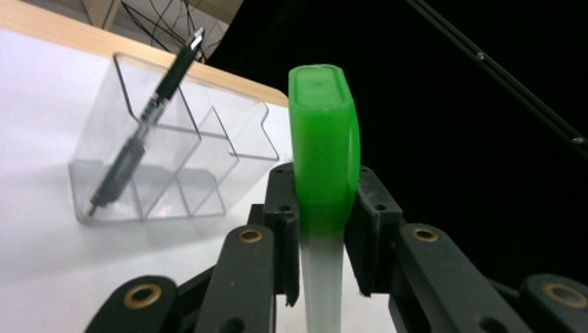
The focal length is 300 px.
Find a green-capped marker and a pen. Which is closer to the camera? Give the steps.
Green-capped marker: at (323, 117), depth: about 7.6 cm
Pen: at (108, 190), depth: about 18.8 cm
Depths: 7.6 < 18.8
Closer: green-capped marker
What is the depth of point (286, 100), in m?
0.679
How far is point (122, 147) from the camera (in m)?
0.167
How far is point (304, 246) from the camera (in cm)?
9.7
